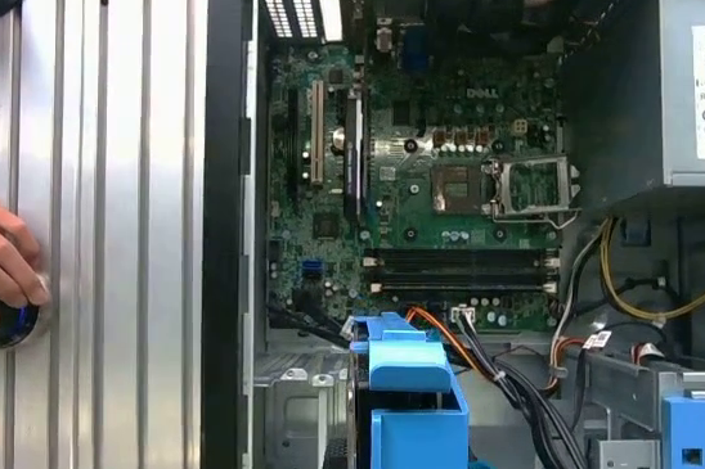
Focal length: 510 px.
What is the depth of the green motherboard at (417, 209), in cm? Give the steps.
Real span ~ 19.7 cm
Edge pixels: (414, 303), (423, 74)
Span in pixels = sqrt((423 - 414)**2 + (303 - 74)**2) = 229 px
Distance from the camera = focal length * real span / span in pixels = 510 * 19.7 / 229 = 43.9 cm
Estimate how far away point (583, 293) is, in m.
0.435
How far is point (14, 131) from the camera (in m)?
0.459
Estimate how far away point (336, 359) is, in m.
0.371
